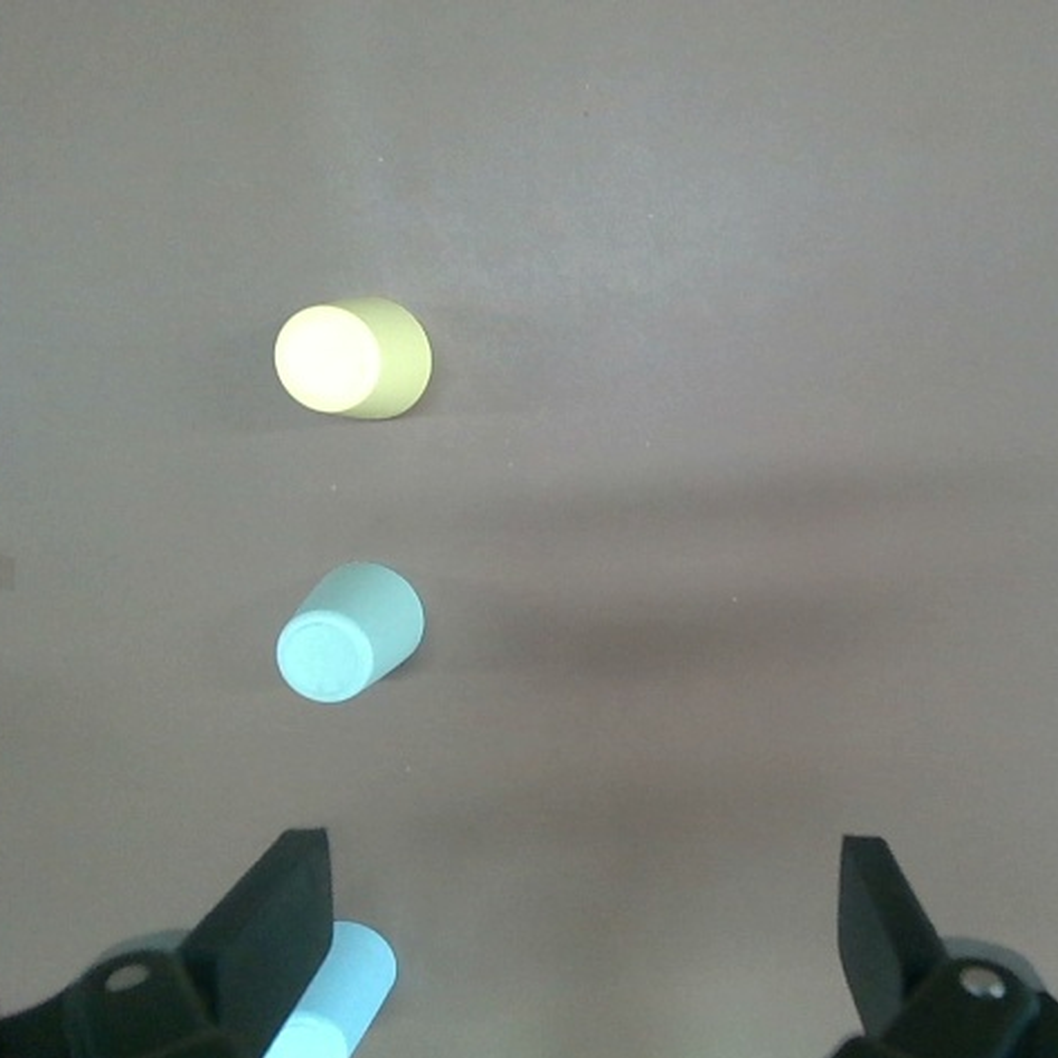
[request] Sweeping a ruler's edge top-to-bottom across the picture, which object does it meet first, the blue cup at (356, 627) or the yellow cup at (356, 356)?
[reply] the yellow cup
[request] Does a leftward nudge carry the blue cup at (356, 627) away from the centre or toward the centre of the image?
[reply] away from the centre
[request] Trimming one side off the image so that the yellow cup at (356, 356) stays in, which side goes, the left or right?
[reply] right
